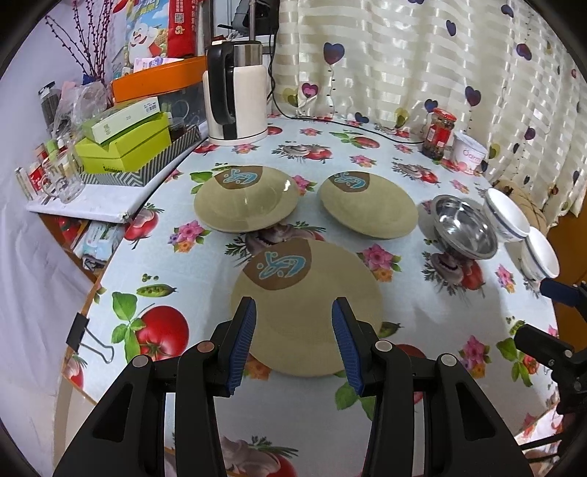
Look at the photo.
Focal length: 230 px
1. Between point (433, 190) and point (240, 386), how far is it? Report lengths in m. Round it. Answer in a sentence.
The distance from point (240, 386) to point (433, 190) is 0.45 m.
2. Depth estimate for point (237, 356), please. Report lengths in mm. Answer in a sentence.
The depth of point (237, 356) is 80 mm.
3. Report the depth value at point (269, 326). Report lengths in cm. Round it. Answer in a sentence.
The distance from the camera to point (269, 326) is 20 cm.
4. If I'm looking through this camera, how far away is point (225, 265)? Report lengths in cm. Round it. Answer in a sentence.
Point (225, 265) appears at a camera distance of 25 cm.
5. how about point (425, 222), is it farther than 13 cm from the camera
Yes.
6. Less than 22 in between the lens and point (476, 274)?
Yes.
